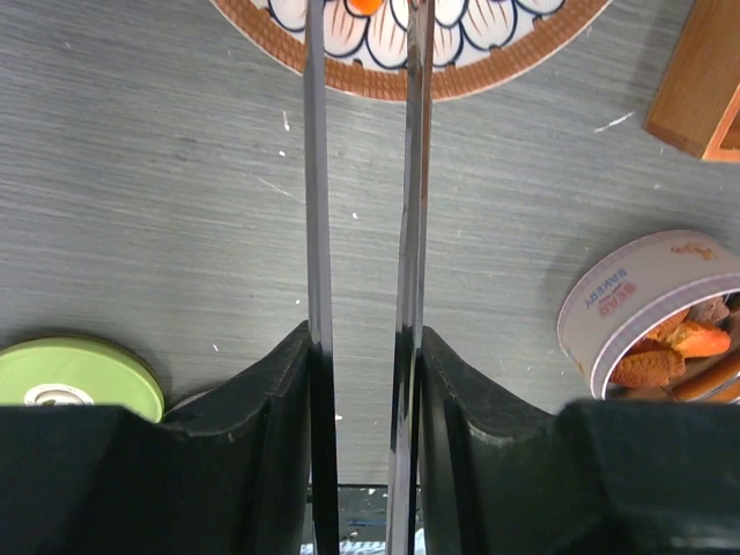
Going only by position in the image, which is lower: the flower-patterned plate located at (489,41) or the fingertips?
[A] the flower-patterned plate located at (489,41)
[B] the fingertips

[B] the fingertips

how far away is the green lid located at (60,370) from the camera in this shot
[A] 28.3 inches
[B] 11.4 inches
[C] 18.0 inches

[B] 11.4 inches

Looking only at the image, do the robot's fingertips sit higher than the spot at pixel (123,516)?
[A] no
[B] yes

[B] yes

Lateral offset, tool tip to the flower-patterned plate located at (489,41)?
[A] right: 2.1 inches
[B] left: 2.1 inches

[A] right: 2.1 inches

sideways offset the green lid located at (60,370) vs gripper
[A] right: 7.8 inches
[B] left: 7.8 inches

[B] left: 7.8 inches

